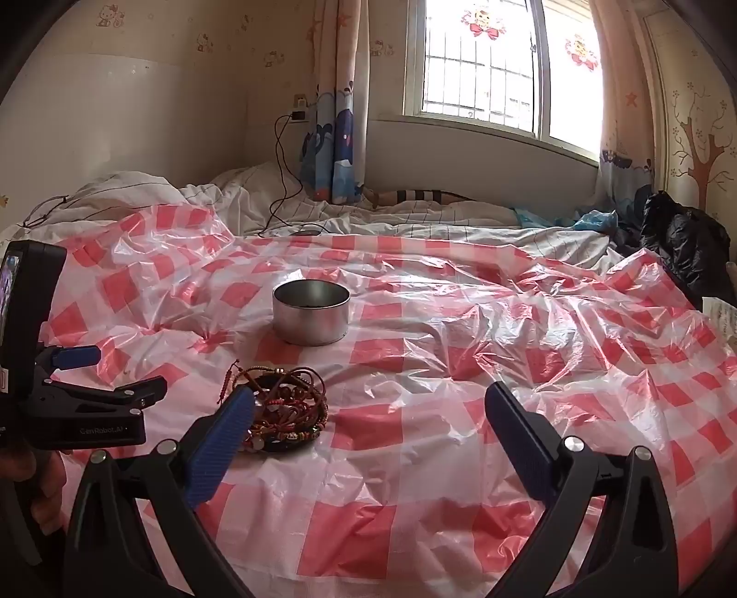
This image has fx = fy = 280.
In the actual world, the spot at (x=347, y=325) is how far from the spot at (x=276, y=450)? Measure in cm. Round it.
Around 20 cm
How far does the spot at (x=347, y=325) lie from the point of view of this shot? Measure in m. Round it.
Around 0.36 m
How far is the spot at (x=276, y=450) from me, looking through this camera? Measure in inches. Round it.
Around 7 in
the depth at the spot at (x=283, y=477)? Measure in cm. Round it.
Around 16 cm
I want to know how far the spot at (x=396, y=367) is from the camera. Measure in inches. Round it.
Around 12 in
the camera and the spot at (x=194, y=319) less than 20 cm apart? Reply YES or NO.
NO
